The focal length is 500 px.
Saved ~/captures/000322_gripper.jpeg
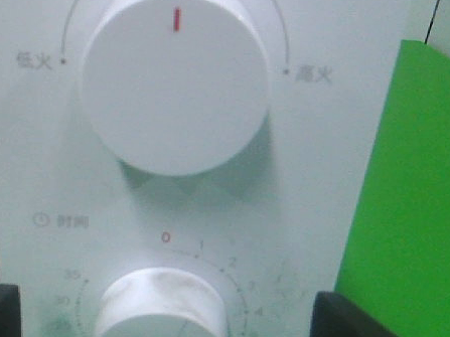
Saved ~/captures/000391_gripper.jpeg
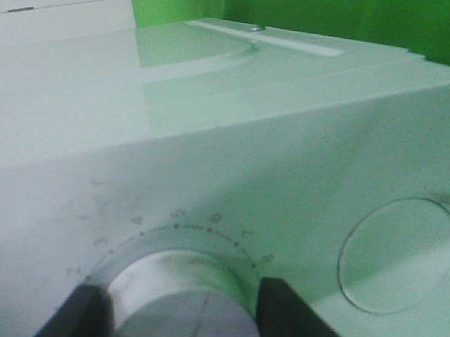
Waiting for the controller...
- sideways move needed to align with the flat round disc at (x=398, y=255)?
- 6.0 centimetres to the right
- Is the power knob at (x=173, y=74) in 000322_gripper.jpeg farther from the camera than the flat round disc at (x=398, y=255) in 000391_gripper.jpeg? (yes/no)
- no
